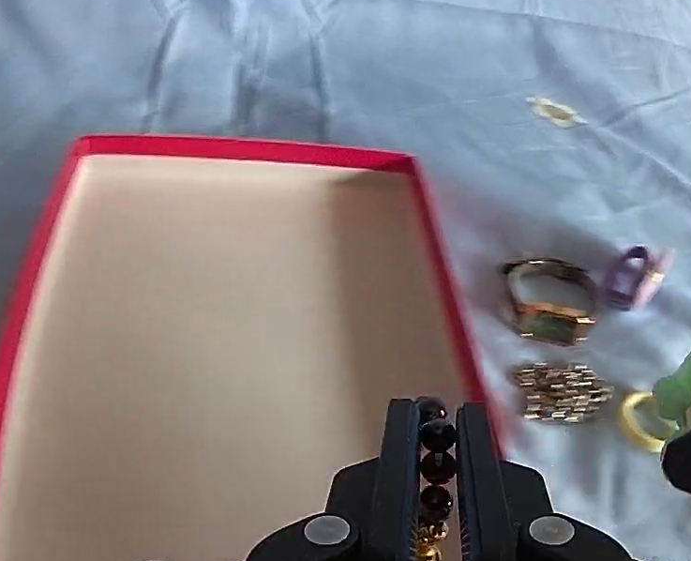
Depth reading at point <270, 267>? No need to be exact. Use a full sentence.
The z-distance from the camera to point <270, 267> is 31 centimetres.
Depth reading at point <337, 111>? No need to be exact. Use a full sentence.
The z-distance from the camera to point <337, 111> is 41 centimetres.
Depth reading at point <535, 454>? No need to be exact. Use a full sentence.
The z-distance from the camera to point <535, 454> is 25 centimetres.
